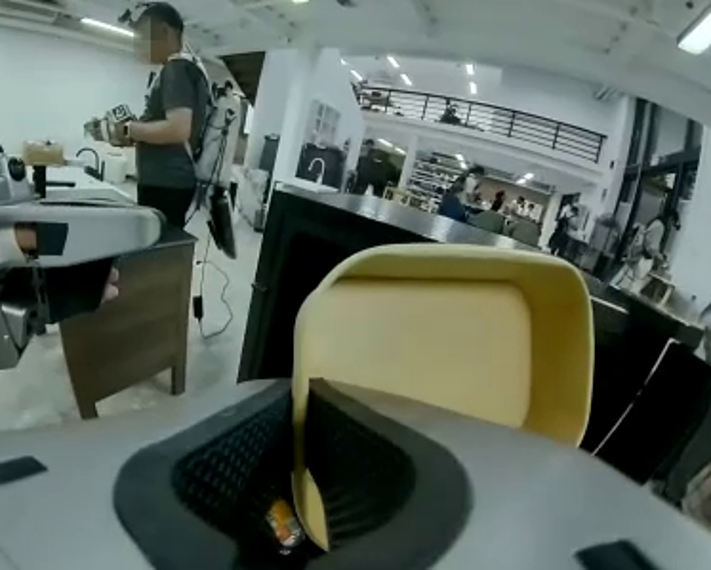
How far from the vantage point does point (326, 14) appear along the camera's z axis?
246.1cm

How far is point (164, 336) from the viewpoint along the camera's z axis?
3.059ft

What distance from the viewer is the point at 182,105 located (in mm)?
844

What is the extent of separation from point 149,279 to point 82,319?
24.0 cm

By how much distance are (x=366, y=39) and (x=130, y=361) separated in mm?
3815

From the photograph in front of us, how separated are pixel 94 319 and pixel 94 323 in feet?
0.05

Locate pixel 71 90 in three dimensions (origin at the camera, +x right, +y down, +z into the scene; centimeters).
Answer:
(-473.3, -317.3, 272.8)

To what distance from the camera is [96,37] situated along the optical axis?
2.47m

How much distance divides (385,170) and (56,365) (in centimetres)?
359.9

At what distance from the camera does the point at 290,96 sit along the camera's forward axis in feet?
10.26

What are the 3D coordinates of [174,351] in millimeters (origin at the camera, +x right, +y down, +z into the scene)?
(-709, 289, 1015)

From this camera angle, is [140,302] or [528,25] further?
[528,25]

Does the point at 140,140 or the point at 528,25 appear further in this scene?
the point at 528,25

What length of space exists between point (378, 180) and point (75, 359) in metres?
3.45

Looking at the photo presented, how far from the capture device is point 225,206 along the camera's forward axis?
1.31 metres

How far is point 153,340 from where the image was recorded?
886mm

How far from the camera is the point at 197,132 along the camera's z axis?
3.273 ft

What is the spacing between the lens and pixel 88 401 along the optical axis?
2.253 ft

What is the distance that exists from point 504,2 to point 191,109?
2750mm

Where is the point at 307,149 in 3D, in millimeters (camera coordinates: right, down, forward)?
(-597, -1776, 3476)

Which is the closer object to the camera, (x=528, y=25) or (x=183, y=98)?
(x=183, y=98)

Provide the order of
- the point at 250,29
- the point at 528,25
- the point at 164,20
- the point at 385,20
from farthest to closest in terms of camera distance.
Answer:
the point at 250,29 → the point at 385,20 → the point at 528,25 → the point at 164,20

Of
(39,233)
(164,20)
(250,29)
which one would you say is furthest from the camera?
(250,29)
